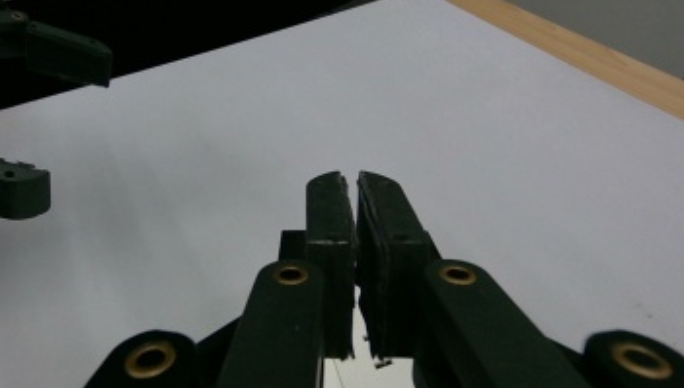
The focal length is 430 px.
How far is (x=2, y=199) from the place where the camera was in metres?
0.144

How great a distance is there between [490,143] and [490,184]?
4.3cm

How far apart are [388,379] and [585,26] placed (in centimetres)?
148.8

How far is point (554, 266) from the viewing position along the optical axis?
0.806 ft

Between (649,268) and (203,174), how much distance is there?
27.5 centimetres

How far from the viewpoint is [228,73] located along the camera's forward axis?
0.375 meters

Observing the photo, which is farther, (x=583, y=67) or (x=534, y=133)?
(x=583, y=67)

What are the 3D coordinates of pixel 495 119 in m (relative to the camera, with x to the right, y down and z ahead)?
(0.118, -0.058, 0.334)

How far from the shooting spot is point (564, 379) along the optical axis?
0.049 meters

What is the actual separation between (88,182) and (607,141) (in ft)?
1.215

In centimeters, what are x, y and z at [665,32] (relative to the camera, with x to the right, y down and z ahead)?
(87.9, -44.2, 119.4)

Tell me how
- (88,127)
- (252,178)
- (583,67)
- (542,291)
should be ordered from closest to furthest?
(542,291) → (252,178) → (88,127) → (583,67)

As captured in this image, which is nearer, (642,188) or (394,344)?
(394,344)

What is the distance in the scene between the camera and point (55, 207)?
264 mm

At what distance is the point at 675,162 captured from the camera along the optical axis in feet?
0.999

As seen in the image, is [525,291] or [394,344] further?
[525,291]

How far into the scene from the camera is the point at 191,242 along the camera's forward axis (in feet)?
0.818

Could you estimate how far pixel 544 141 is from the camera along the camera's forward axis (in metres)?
0.318

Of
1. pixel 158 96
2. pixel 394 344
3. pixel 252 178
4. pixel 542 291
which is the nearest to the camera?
pixel 394 344

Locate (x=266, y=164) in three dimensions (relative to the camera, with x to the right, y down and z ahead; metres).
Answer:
(-0.054, -0.021, 0.296)

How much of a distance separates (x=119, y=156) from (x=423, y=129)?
0.744ft

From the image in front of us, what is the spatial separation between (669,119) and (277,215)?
12.08 inches

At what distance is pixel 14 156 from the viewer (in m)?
0.294
